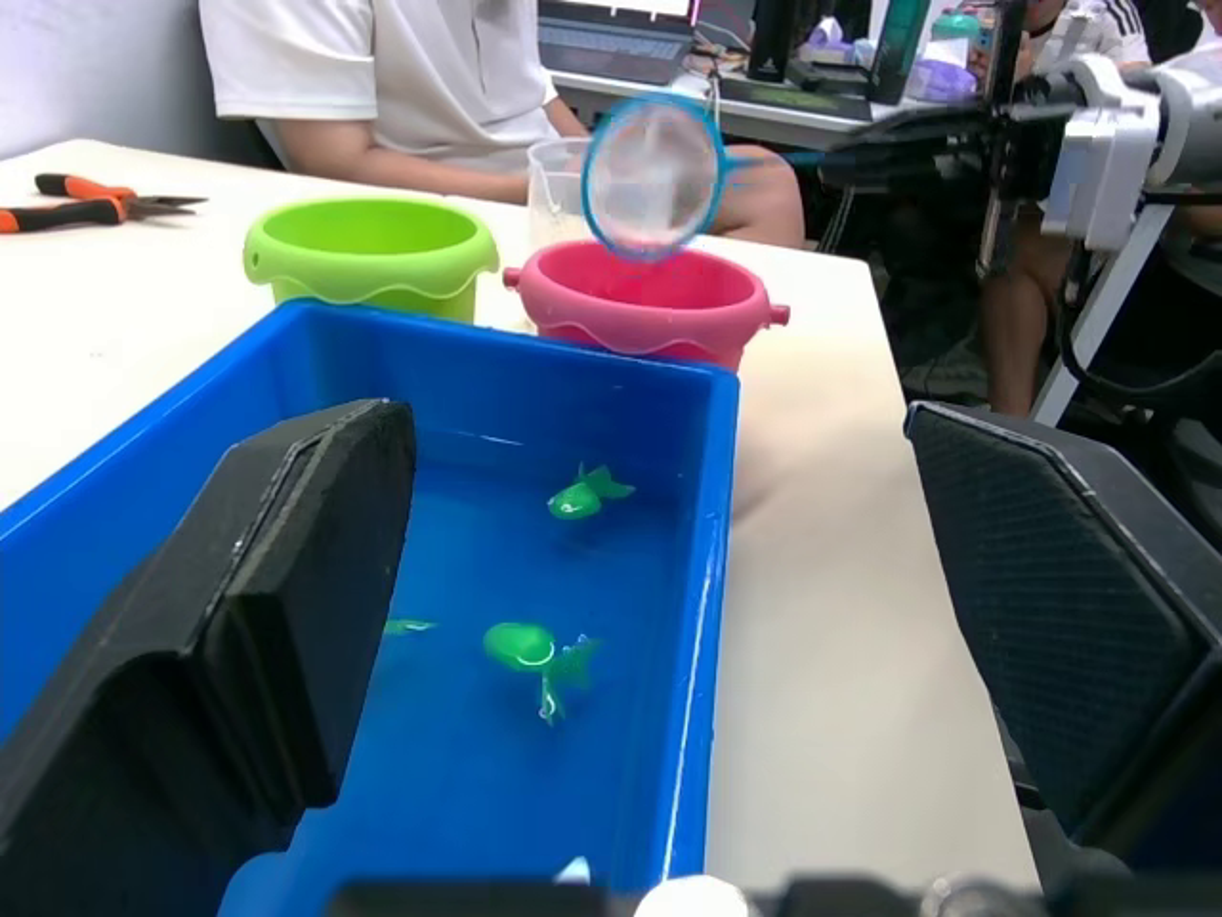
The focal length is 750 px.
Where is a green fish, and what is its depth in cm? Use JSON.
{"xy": [579, 501], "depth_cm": 30.8}
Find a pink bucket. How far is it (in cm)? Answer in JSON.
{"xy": [638, 323], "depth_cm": 29.8}
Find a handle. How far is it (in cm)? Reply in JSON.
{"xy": [104, 211], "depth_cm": 56.0}
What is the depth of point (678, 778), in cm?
14.9
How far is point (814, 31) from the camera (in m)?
1.511
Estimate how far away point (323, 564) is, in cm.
6.6
